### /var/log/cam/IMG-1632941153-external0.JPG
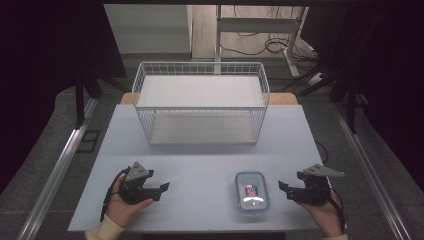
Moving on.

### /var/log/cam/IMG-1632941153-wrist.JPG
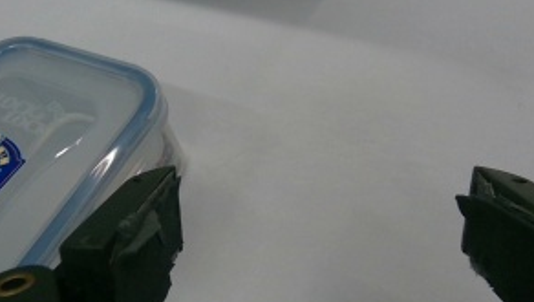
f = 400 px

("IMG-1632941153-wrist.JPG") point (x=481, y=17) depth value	215 mm
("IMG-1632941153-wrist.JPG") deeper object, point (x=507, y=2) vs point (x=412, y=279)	point (x=507, y=2)
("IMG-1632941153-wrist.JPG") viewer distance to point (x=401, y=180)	170 mm
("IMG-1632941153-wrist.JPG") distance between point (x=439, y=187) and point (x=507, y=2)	128 mm
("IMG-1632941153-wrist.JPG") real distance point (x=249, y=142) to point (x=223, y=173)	20 mm
